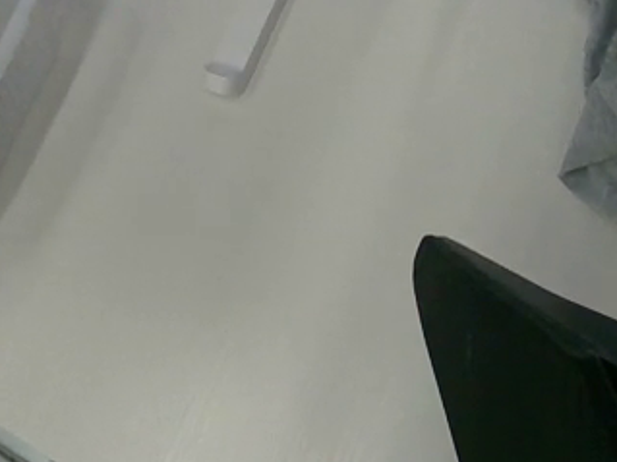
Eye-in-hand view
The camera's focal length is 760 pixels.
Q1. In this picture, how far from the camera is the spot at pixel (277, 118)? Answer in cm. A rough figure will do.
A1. 57 centimeters

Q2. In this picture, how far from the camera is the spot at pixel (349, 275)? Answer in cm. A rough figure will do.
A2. 53 centimeters

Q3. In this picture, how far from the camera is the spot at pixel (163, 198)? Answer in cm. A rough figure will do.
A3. 57 centimeters

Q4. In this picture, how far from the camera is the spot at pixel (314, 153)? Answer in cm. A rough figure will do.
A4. 55 centimeters

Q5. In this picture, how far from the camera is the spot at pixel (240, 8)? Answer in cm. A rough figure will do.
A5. 58 centimeters

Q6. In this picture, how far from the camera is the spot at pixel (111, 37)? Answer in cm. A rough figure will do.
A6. 62 centimeters

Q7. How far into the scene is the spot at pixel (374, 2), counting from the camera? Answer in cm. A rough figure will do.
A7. 58 centimeters

